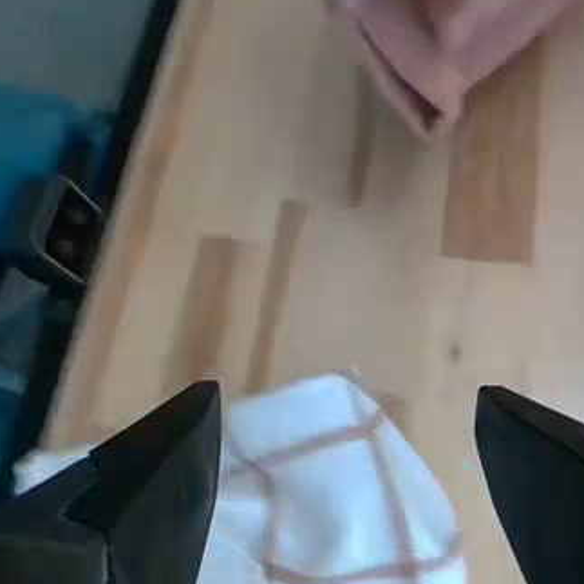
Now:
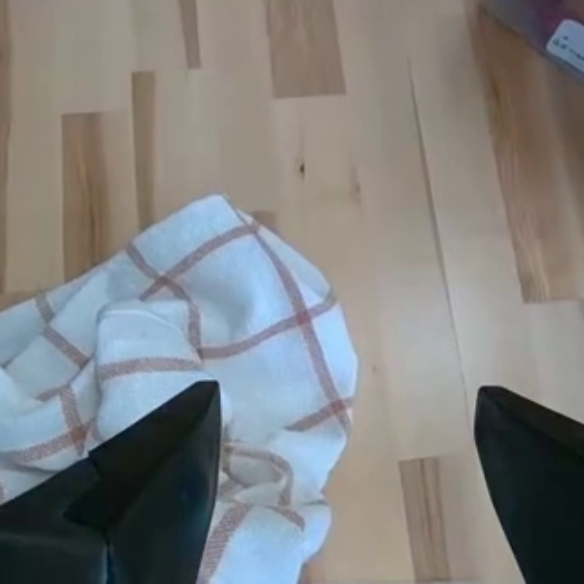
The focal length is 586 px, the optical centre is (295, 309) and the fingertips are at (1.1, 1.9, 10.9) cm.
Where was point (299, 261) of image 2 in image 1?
[422, 480]
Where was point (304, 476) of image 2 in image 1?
out of view
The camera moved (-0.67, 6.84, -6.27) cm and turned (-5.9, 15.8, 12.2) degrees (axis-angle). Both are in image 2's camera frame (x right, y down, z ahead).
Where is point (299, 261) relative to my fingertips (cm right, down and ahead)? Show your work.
In image 1: (422, 480)
Lens distortion: small
With the camera's turn undone = (422, 480) rotated by (5.9, -15.8, -12.2) degrees = (284, 400)
Disparity in y = 400 - 261 = 139 px
Pixels from centre = 400 - 309 = 91 px
Depth = (focal length * move down - pixels from centre * move ahead) / disparity = (586 * 6.84 - 91 * (-6.27)) / 139 = (4008.24 - (-570.57)) / 139 = 4578.81 / 139 = 32.9 cm
Right of the camera = (x - centre x) * depth / focal length = (299 - 295) * 32.9 / 586 = 0.2 cm
Down from the camera = (y - centre y) * depth / focal length = (261 - 309) * 32.9 / 586 = -2.7 cm
Offset = (right, down, depth) - fingertips = (0.2, -2.7, 32.9) - (1.1, 1.9, 10.9) = (-0.9, -4.6, 22.0) cm
Would the fingertips close on that exact spot? no
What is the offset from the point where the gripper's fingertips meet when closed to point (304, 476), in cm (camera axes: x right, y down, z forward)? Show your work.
In image 1: out of view, so can't triangulate
Depth: about 28.7 cm
Right of the camera = (x - centre x) * depth / focal length = (304 - 295) * 28.7 / 586 = 0.4 cm
Down from the camera = (y - centre y) * depth / focal length = (476 - 309) * 28.7 / 586 = 8.2 cm
Offset = (right, down, depth) - fingertips = (0.4, 8.2, 28.7) - (1.1, 1.9, 10.9) = (-0.7, 6.3, 17.8) cm
Would the fingertips close on that exact spot? no
